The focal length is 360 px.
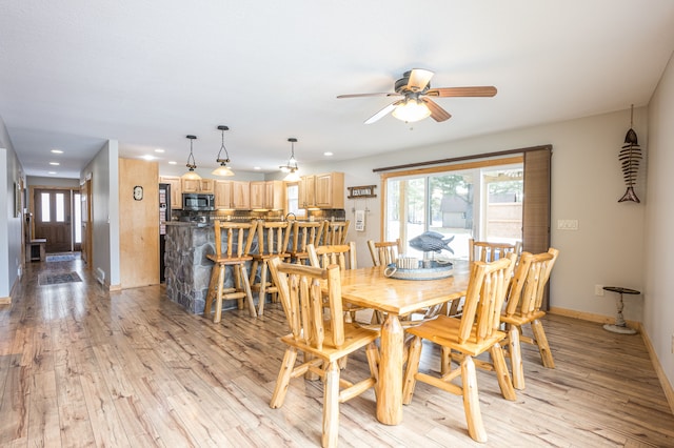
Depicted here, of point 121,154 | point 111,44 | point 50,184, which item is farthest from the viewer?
point 50,184

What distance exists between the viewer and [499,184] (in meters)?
4.88

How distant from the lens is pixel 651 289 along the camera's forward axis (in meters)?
3.12

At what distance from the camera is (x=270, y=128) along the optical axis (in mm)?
4566

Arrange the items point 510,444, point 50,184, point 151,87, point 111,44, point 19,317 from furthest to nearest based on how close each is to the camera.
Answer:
point 50,184 → point 19,317 → point 151,87 → point 111,44 → point 510,444

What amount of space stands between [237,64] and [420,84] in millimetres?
1344

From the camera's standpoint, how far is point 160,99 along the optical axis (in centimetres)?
340

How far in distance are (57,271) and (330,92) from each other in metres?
7.28

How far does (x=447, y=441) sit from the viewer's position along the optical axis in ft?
6.07

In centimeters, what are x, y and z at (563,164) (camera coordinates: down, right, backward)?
(-70, 266, -417)

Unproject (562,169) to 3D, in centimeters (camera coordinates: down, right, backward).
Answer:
(-64, 265, -418)

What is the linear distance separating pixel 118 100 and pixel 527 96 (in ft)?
12.7

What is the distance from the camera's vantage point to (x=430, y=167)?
18.3ft

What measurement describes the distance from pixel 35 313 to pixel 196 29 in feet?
13.2

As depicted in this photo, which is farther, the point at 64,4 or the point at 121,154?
the point at 121,154

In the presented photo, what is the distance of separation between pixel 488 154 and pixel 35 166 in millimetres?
9536

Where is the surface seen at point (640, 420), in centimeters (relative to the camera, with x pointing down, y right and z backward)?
(113, 174, -204)

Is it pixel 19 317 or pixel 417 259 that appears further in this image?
pixel 19 317

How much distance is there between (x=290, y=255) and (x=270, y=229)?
0.42 metres

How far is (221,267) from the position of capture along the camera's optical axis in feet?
13.1

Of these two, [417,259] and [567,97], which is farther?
[567,97]

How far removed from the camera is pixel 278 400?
212 centimetres

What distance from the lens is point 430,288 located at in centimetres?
226
